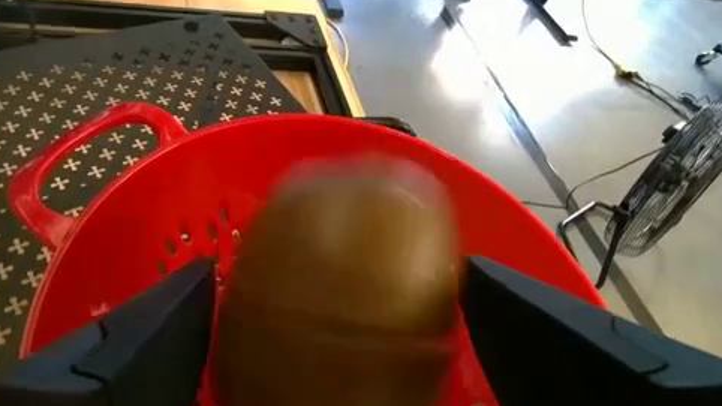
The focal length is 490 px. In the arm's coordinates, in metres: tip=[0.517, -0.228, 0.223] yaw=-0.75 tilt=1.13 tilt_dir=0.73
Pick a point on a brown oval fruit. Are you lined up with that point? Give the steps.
Brown oval fruit: at (339, 280)
Spot straight below the gripper: (348, 274)
Error right in the picture ≈ -0.009 m
Error up in the picture ≈ -0.018 m
Picture right, in the arm's axes = (cos(yaw), sin(yaw)) = (cos(-0.75), sin(-0.75)) = (0.732, -0.682)
Picture up, in the arm's axes = (-sin(yaw), cos(yaw)) = (0.682, 0.732)
Move = error right × picture right + error up × picture up = -0.009 × (0.732, -0.682) + (-0.018) × (0.682, 0.732) = (-0.019, -0.007) m
New position = tip + move = (0.517, -0.228) + (-0.019, -0.007) = (0.498, -0.235) m
Distance to move = √((-0.019)² + (-0.007)²) = 0.02025 m
Lined up (within 0.02 m)? 0.02025 ≥ 0.02, so no
